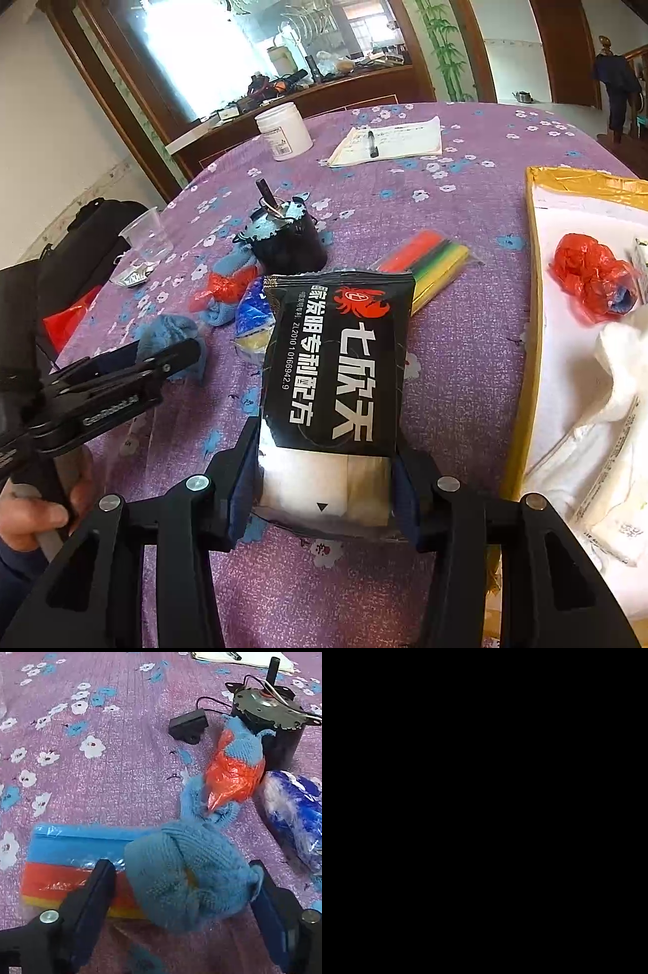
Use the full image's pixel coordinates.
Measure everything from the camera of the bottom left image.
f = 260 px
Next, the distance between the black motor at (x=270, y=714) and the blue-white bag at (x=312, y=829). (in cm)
about 8 cm

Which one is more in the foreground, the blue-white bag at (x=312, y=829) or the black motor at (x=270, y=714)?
the blue-white bag

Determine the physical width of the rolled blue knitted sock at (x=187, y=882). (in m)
about 0.05 m

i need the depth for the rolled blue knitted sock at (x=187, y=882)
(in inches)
about 4 in

